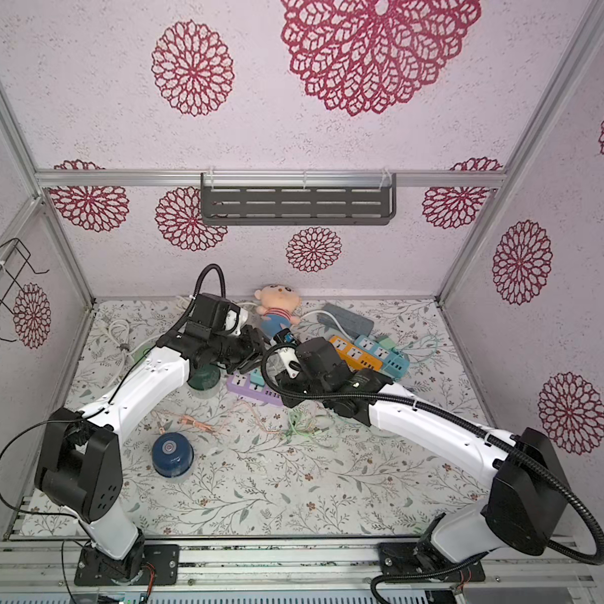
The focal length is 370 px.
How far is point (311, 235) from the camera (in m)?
1.11
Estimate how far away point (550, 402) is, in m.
0.85
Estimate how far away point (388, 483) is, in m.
0.86
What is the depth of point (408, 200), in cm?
101.6
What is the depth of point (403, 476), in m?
0.88
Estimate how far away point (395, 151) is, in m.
0.91
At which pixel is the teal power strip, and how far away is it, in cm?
(395, 364), 104.3 cm
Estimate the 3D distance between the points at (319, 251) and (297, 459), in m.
0.62
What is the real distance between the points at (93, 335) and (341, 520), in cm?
85.1
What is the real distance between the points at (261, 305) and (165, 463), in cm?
55.5
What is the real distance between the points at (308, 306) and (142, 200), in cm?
59.1
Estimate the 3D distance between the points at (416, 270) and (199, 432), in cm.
85.3
